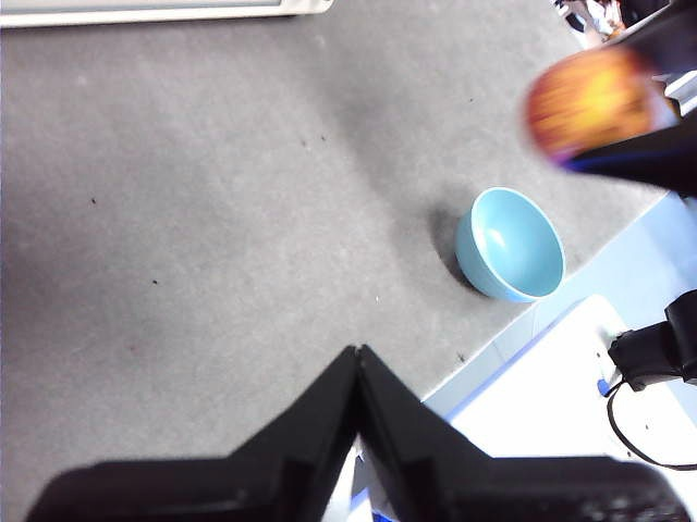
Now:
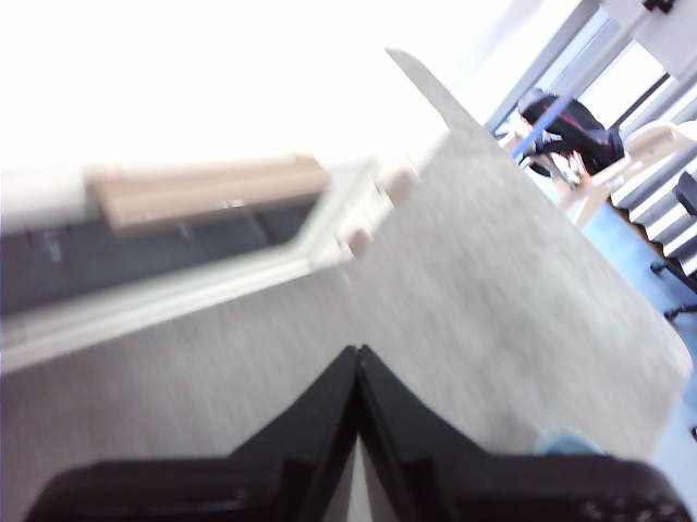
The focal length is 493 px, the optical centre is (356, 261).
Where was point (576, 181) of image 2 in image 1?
[608, 31]
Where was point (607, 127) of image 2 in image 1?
out of view
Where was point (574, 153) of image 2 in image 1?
[613, 2]
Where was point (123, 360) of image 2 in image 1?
[88, 57]
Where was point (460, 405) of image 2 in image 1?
[418, 170]
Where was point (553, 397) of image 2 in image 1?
[514, 185]
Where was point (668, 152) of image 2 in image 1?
out of view
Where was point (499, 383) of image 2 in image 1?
[462, 162]
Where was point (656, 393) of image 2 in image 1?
[622, 205]
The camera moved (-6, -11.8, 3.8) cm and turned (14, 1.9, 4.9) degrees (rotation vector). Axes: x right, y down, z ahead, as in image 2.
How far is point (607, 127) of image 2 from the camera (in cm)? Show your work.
In image 1: out of view, so can't triangulate
Depth ≈ 200.8 cm
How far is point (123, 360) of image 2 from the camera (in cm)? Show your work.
In image 1: (88, 57)
Lens distortion: small
Without the rotation = (88, 57) rotated by (-14, -1.9, -4.9) degrees = (73, 208)
Parallax in y = 208 - 360 = -152 px
Pixels from centre = 208 - 261 = -53 px
Depth = (focal length × move down - pixels from centre × move ahead) / parallax = (493 × (-11.8) - (-53) × 3.8) / (-152) = (-5817.4 - (-201.4)) / (-152) = -5616 / (-152) = 36.9 cm
